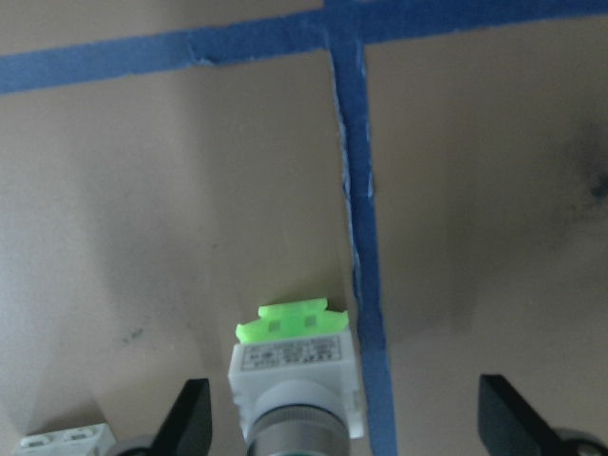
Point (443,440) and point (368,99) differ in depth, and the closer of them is point (368,99).
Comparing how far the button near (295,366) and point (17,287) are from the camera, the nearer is the button near (295,366).
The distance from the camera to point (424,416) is 17.8 centimeters.
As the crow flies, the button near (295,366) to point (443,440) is 9.8 centimeters.
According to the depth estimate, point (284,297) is 15.4 centimeters from the camera.
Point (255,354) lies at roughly 13.2 centimeters from the camera.
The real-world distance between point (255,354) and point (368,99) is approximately 8.3 centimeters.
